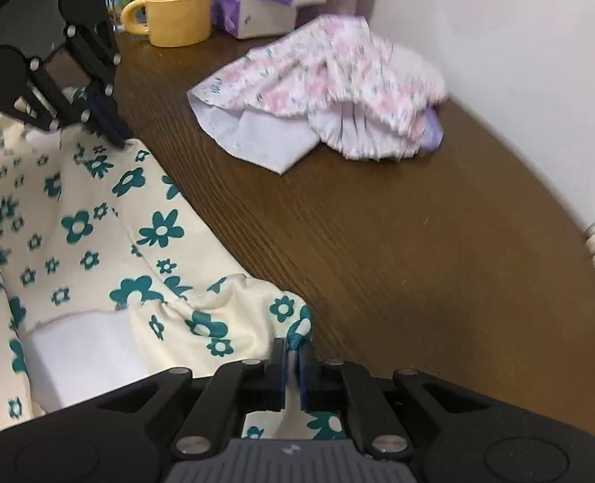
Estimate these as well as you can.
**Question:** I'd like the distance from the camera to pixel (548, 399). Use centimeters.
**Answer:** Its depth is about 18.7 centimeters.

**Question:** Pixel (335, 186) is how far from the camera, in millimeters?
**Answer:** 273 millimeters from the camera.

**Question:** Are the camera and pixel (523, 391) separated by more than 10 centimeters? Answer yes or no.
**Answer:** Yes.

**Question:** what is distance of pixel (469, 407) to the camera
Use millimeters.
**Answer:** Somewhere near 65 millimeters.

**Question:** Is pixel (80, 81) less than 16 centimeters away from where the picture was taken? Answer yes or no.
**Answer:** No.

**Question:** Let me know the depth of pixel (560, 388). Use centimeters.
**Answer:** I'd estimate 19.3 centimeters.

